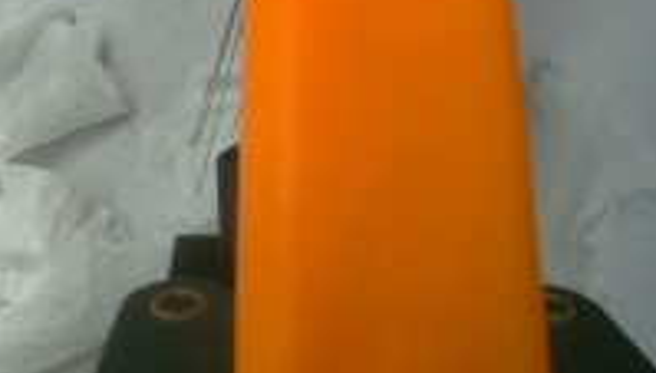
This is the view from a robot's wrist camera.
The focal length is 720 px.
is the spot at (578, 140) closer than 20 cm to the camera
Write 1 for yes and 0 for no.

1

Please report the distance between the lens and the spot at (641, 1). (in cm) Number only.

17.5

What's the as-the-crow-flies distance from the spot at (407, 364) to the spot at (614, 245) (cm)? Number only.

11.4

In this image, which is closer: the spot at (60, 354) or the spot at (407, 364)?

spot at (407, 364)

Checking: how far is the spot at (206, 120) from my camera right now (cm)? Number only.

17.2

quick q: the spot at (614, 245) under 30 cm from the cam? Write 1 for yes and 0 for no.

1

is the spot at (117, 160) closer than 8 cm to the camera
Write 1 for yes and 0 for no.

0

